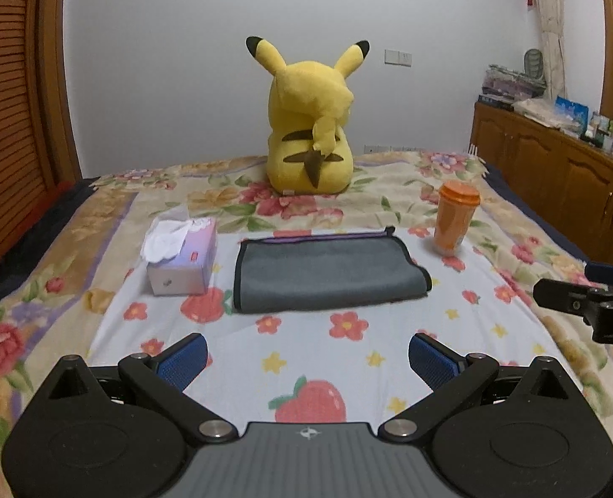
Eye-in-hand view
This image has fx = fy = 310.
Locate the orange cup with one point. It may not be in the frame, in which case answer "unknown". (455, 223)
does the tissue box exceed 90 centimeters in distance from the camera
It may not be in the frame, in which case answer "unknown". Nope
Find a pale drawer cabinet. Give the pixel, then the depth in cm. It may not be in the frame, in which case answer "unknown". unknown
